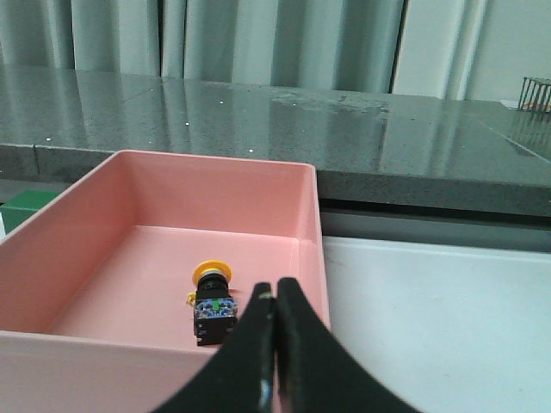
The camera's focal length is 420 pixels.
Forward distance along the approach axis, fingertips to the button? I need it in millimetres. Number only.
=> 217
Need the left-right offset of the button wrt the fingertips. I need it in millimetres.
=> 55 to the left
